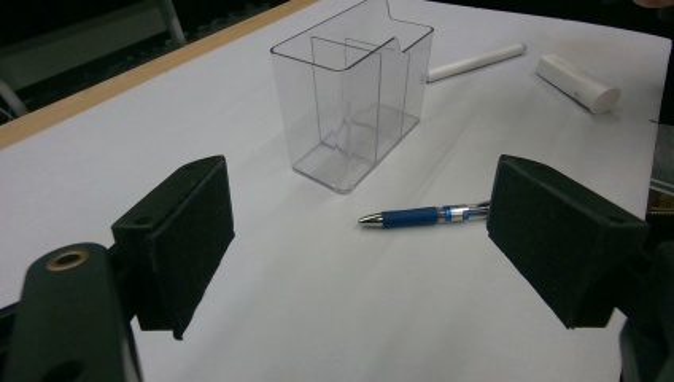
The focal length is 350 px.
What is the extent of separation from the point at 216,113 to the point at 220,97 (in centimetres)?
3.5

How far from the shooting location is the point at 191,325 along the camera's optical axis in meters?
0.198

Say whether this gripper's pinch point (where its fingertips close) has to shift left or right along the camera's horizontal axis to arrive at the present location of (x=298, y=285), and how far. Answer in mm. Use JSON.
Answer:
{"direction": "left", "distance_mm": 34}

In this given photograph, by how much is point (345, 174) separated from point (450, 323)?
0.121 metres

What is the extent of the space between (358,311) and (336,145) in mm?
111

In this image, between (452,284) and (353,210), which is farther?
(353,210)

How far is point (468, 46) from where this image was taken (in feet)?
1.465

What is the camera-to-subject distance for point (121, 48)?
5.318ft

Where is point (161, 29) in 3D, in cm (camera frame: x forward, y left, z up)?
(169.6, 86.4, 79.8)

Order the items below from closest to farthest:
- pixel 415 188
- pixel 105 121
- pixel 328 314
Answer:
pixel 328 314
pixel 415 188
pixel 105 121

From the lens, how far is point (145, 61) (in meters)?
1.717

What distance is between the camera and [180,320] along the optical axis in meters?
0.078

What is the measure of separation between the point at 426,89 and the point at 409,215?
0.632 ft

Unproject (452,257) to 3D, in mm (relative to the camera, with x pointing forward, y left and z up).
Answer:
(222, -75, -43)

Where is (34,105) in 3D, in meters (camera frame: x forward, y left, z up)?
(1.350, 1.191, 0.333)

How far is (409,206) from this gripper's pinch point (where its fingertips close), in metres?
0.149

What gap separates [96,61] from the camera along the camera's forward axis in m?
1.548

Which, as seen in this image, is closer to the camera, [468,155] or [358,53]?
[358,53]

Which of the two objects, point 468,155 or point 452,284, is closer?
point 452,284

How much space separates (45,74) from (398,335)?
1.786 metres

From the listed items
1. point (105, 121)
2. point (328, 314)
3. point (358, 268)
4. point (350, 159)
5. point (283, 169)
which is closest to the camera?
point (328, 314)

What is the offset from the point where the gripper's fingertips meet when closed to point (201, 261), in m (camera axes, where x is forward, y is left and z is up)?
(-0.024, 0.045, -0.012)

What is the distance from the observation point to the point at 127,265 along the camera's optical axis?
0.071 metres

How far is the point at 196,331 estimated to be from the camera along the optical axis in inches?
7.66

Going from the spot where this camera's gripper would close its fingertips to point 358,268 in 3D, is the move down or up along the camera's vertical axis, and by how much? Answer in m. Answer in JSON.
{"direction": "down", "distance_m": 0.043}

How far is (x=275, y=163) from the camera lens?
29.9 cm

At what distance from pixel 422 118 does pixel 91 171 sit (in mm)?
307
